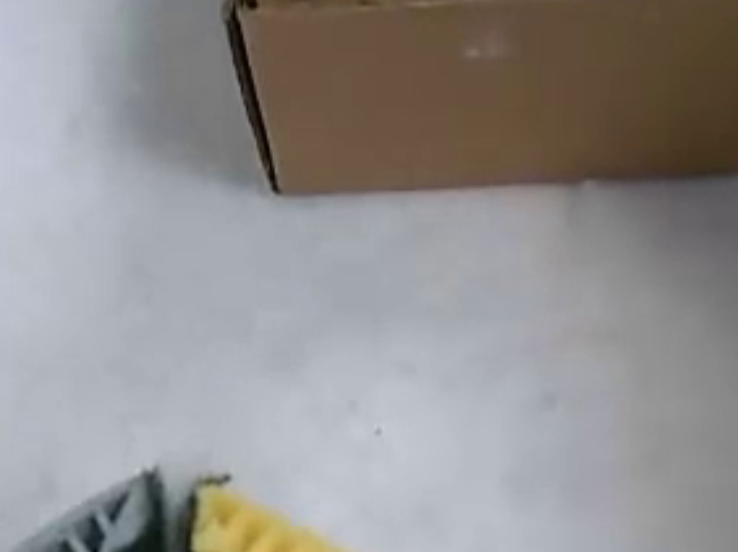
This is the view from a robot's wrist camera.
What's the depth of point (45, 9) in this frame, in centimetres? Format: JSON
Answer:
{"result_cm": 24.8}
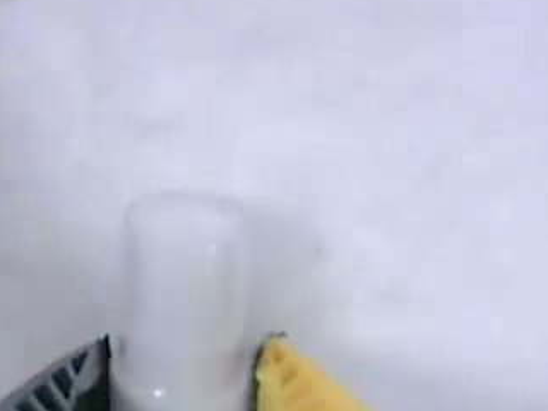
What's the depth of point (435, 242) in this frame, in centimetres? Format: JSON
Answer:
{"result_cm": 12.9}
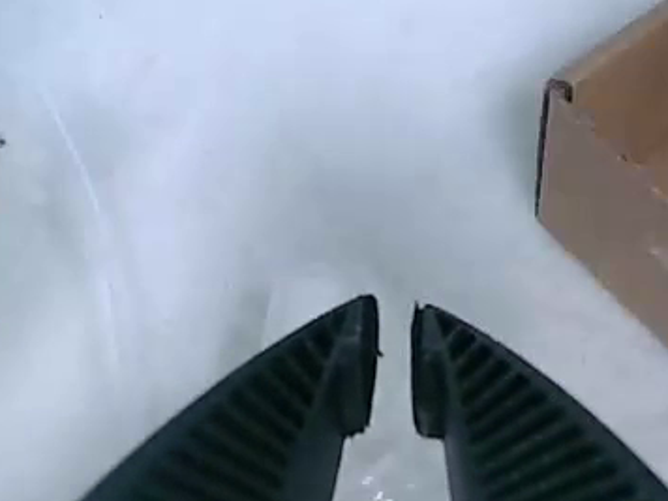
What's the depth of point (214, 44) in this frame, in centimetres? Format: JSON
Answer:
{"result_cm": 23.8}
